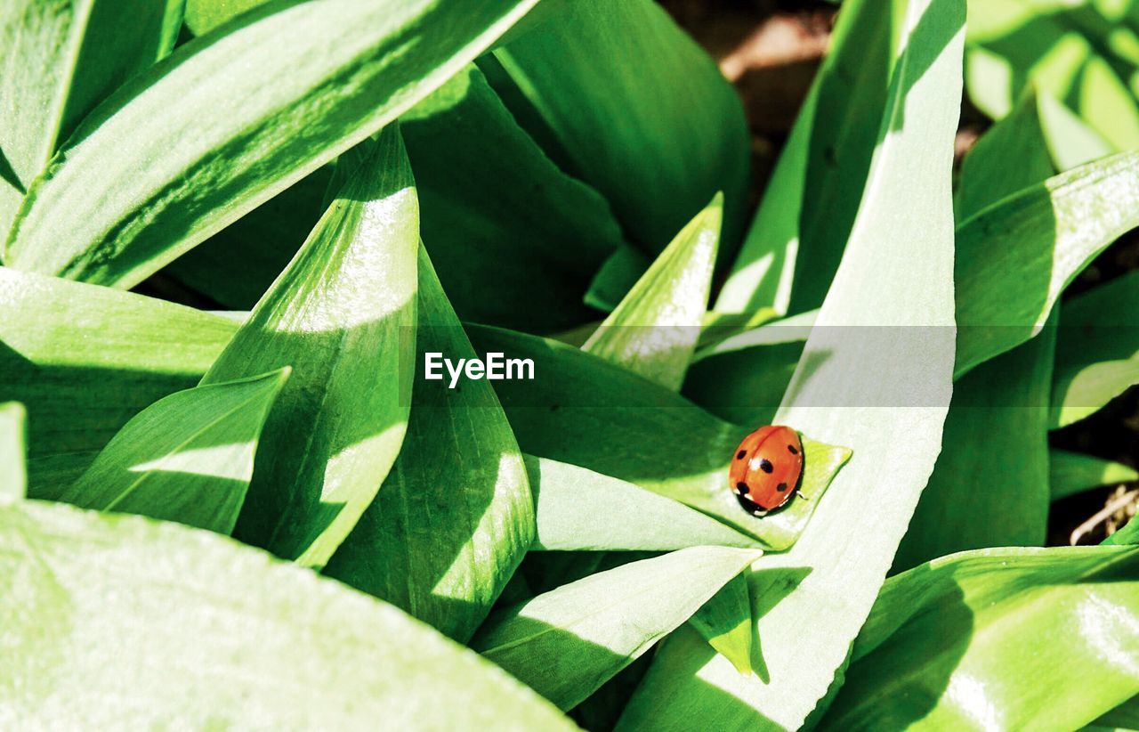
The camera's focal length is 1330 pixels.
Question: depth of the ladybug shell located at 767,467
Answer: ~11.3 cm

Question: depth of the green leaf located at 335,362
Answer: ~10.4 cm

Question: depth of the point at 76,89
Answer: ~11.0 cm

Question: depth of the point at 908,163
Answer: ~11.6 cm

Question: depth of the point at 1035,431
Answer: ~13.1 cm

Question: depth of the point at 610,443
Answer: ~12.1 cm

